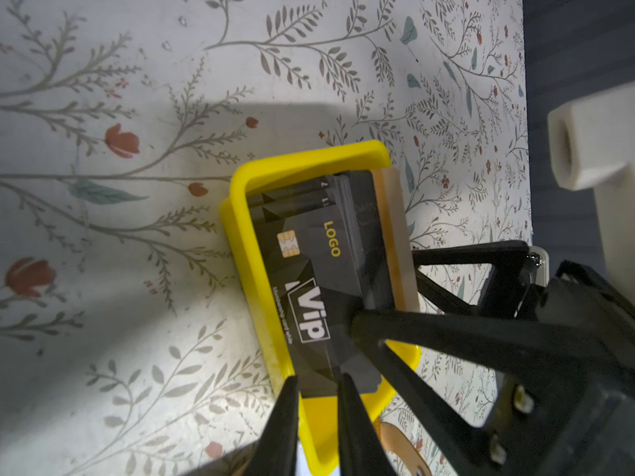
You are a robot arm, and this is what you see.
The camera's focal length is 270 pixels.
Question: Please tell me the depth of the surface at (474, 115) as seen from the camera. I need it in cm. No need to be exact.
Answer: 33 cm

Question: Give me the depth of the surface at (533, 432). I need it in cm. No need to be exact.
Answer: 8 cm

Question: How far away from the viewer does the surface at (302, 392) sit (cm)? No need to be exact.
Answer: 13 cm

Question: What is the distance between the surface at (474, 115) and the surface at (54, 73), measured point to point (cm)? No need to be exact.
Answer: 38 cm

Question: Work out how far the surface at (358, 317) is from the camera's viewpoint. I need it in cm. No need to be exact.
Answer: 12 cm

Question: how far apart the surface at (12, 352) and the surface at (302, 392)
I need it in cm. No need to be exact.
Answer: 11 cm

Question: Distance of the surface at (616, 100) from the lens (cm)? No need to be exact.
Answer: 9 cm

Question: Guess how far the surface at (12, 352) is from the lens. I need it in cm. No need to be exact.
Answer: 9 cm

